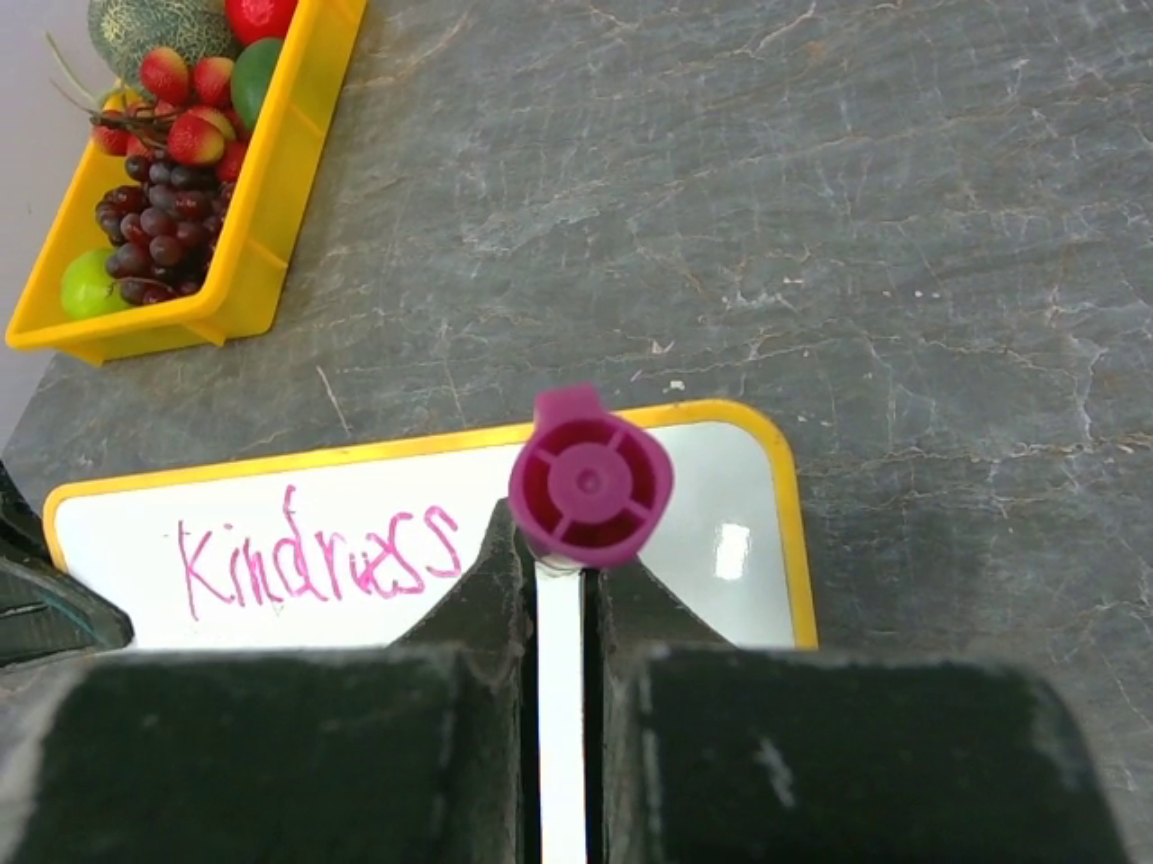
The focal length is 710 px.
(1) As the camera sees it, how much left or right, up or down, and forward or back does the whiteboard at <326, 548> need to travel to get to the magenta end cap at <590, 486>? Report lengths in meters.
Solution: 0.087 m to the right, 0.033 m up, 0.160 m back
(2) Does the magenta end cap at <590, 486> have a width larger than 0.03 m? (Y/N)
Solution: N
